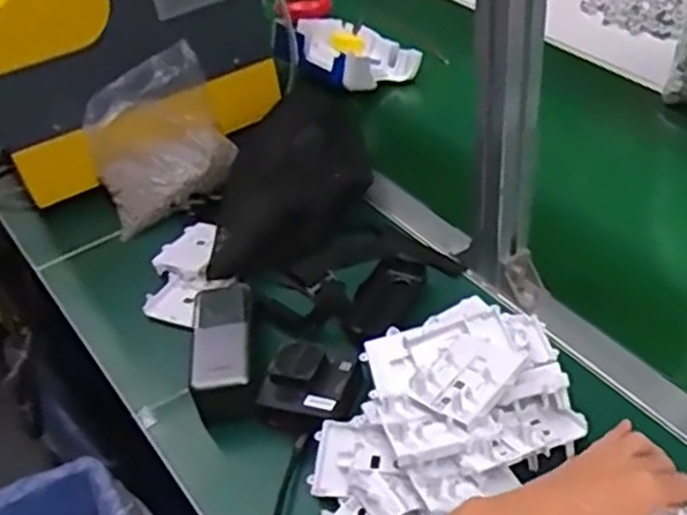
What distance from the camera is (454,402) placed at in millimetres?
550

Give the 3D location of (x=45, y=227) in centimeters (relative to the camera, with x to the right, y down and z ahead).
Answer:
(-34.3, -2.9, 93.4)

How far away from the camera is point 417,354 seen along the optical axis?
2.096ft

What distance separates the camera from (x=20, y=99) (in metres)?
0.84

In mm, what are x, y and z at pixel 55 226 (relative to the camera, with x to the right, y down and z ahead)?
(-330, -30, 931)

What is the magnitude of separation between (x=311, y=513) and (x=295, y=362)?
13.0 centimetres

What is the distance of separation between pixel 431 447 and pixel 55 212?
1.905ft

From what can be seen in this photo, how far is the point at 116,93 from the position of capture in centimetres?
89.1

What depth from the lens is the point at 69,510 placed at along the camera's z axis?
0.86 metres

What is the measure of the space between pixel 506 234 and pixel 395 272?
0.12m

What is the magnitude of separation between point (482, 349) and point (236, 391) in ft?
0.69

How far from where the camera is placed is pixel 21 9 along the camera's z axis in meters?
0.79

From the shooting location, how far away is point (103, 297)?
0.81 metres

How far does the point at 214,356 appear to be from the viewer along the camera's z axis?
2.172 feet

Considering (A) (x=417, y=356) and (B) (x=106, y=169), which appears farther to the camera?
(B) (x=106, y=169)

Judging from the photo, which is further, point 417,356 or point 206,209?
point 206,209

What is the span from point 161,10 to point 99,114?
0.13 m

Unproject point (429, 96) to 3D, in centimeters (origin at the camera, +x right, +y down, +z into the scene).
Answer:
(13.0, -23.1, 114.9)

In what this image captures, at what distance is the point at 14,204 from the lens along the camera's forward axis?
964mm

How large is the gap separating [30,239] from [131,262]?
184mm
